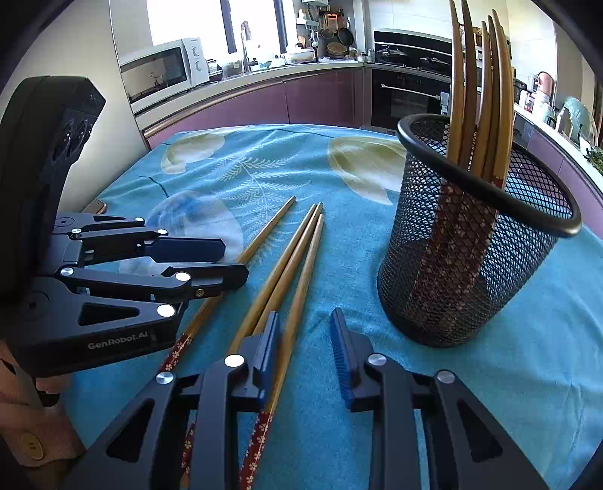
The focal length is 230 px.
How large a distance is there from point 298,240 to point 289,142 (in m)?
0.167

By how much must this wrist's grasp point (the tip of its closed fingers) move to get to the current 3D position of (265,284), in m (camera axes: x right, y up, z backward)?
(-0.025, 0.022, -0.014)

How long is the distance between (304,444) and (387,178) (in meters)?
0.229

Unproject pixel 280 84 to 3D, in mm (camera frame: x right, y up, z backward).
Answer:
(-104, 817, -843)

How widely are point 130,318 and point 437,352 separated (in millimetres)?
147

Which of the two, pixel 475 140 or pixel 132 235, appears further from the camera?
pixel 132 235

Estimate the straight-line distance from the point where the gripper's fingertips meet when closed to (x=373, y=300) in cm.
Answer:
4.3

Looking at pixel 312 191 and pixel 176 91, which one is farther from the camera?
pixel 176 91

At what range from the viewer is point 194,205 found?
21.5cm

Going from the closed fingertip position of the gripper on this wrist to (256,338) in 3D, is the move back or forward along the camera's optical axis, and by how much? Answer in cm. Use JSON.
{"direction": "back", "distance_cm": 2.9}

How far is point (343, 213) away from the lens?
18.4cm

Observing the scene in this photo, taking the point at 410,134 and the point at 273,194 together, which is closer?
the point at 410,134

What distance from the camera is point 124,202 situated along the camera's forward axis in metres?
0.254

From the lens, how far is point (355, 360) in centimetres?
8.0

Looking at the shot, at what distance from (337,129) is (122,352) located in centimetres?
32.2

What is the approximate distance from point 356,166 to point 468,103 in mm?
157

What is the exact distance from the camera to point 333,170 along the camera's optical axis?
22.8 cm

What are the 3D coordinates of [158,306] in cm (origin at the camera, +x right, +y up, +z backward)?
(-5.9, -1.9, -8.0)

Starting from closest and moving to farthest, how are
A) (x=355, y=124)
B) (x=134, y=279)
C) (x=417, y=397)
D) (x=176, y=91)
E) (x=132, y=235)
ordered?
1. (x=417, y=397)
2. (x=134, y=279)
3. (x=132, y=235)
4. (x=176, y=91)
5. (x=355, y=124)

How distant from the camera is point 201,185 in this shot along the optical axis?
23.8cm

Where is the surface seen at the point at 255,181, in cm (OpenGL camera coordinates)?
(-5.0, 8.4, -22.9)

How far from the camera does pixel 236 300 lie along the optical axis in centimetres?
14.2

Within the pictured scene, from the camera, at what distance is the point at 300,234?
0.171m

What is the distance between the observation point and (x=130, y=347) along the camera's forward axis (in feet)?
0.209

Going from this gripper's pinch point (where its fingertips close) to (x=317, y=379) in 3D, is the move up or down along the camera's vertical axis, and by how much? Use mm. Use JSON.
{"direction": "down", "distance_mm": 24}

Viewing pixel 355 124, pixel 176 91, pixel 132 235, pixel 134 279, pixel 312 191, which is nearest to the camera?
pixel 134 279

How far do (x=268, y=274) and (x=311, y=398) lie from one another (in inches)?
3.30
